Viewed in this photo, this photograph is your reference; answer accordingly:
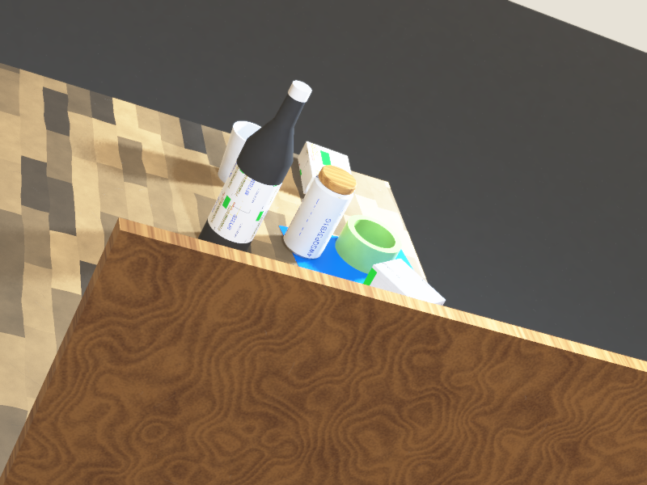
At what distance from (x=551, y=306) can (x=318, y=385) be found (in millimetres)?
3295

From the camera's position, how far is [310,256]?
225.4 cm

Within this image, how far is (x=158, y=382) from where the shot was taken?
1387mm

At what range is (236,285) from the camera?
52.52 inches

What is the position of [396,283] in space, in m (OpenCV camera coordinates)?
(0.101, 0.056, 1.946)

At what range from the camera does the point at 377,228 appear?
236.5cm

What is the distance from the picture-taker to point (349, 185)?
220.3cm

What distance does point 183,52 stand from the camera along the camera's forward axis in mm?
4965

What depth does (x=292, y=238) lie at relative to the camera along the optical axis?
224.7cm

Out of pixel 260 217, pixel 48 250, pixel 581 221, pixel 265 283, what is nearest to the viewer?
pixel 265 283

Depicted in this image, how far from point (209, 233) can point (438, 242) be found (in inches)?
101.53

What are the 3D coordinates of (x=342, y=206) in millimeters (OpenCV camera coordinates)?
(30, -56, 2211)

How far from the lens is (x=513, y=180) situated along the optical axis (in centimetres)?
533.9

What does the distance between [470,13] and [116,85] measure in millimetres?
2640

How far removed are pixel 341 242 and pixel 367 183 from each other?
290mm

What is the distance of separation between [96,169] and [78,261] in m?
0.262

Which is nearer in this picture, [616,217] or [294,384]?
[294,384]

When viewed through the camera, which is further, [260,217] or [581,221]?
[581,221]

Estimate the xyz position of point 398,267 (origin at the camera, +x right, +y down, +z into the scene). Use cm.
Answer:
(10.5, 3.6, 198.3)

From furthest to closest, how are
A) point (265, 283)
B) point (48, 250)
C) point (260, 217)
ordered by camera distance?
point (260, 217) → point (48, 250) → point (265, 283)

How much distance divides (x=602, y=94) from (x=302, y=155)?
435.9 centimetres

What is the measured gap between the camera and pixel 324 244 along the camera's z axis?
225.4 cm
